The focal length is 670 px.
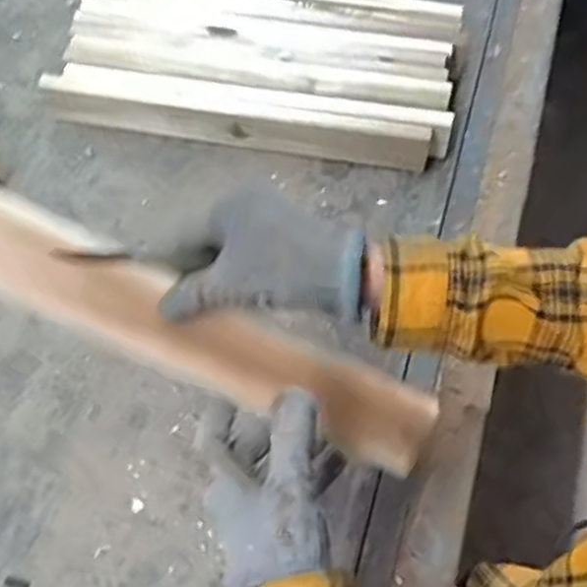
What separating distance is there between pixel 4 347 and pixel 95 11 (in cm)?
34.2

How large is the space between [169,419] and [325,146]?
287 millimetres

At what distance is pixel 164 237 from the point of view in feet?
2.025

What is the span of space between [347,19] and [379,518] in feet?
1.532

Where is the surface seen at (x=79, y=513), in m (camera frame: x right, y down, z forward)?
(-0.163, 0.168, 0.506)

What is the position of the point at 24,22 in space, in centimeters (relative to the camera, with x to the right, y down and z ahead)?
(-28.8, -28.9, 74.0)

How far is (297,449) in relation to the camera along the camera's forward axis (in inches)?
13.18

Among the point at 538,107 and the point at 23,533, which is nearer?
the point at 23,533

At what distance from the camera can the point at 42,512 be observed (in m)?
0.508

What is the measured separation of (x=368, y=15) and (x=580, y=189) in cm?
112.2

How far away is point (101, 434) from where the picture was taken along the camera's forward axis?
0.537 m

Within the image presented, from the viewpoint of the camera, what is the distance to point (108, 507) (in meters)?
0.508

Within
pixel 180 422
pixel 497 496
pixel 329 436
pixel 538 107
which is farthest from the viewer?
pixel 497 496

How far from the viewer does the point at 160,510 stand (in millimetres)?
505

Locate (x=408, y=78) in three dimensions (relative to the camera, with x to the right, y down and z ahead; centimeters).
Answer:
(10.6, -19.8, 62.8)

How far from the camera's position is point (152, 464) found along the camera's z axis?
0.522m

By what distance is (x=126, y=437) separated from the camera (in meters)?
0.536

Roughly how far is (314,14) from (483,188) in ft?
0.775

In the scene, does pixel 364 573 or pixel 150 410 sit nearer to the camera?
pixel 364 573

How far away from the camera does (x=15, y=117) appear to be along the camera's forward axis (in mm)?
682

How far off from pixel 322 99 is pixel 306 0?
12.5 centimetres

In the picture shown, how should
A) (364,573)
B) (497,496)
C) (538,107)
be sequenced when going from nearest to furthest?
(364,573) < (538,107) < (497,496)

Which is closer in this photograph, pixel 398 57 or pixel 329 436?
pixel 329 436
